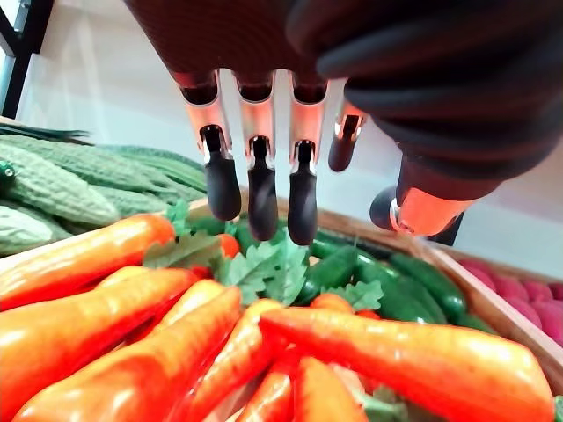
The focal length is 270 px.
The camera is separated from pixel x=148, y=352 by 4.0 inches.
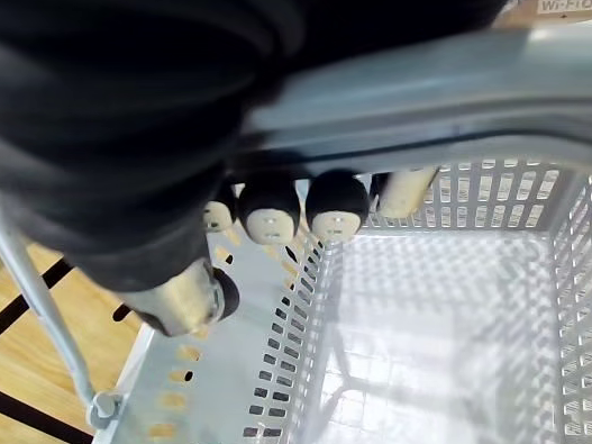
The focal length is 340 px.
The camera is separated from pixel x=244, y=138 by 3.0 inches.
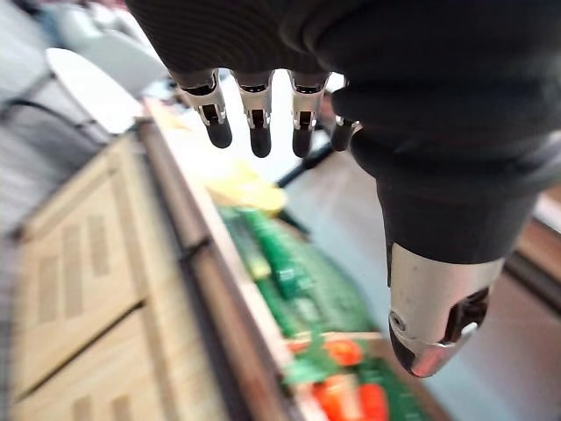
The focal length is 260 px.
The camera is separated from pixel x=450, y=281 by 2.9 inches.
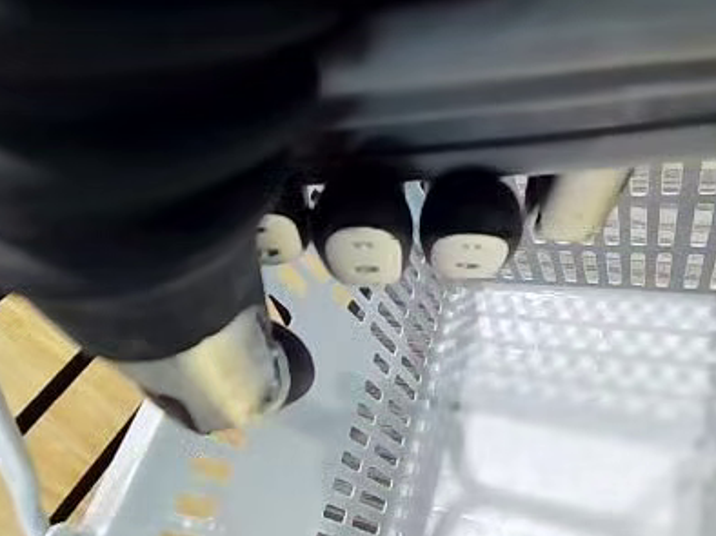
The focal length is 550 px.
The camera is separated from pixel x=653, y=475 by 11.4 inches.
